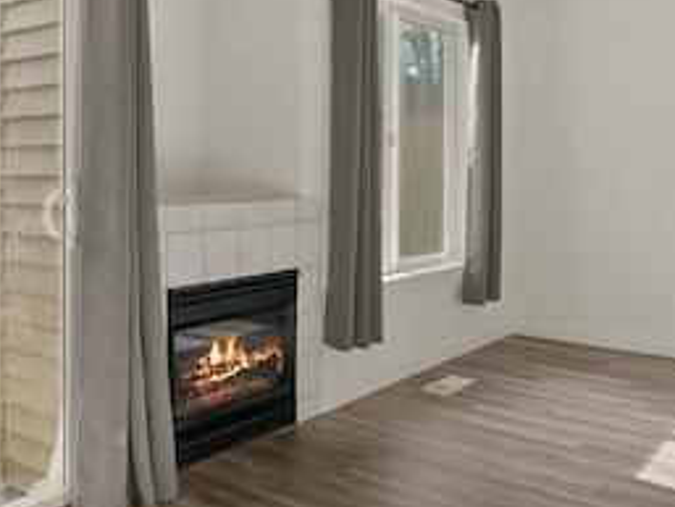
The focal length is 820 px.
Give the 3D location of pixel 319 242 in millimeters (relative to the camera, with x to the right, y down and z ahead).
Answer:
(-108, -59, 4099)

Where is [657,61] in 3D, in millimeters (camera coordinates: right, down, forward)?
(2011, -1248, 5582)

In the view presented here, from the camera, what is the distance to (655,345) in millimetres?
5817

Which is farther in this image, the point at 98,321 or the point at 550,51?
the point at 550,51

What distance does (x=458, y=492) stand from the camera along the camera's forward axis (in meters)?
3.31

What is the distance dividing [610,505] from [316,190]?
1.80 meters

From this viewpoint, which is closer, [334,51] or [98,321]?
[98,321]

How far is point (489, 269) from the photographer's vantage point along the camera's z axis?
17.9 ft

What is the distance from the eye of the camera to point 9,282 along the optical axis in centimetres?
269

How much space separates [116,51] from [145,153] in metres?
0.36

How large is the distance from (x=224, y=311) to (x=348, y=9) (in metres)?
1.59

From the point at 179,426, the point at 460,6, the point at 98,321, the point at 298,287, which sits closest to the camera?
the point at 98,321

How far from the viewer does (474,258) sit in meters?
5.40

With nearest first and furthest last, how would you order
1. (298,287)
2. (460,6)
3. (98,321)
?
1. (98,321)
2. (298,287)
3. (460,6)

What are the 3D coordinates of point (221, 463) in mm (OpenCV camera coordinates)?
(-490, 856, 3439)

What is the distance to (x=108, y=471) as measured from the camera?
2.77 meters

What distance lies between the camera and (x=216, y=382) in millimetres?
3566

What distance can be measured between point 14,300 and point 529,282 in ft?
14.1

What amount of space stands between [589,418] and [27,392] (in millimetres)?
2761

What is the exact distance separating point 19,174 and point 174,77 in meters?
1.47

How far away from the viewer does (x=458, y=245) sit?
563 cm

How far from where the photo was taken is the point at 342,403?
4338 mm

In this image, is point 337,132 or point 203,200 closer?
point 203,200
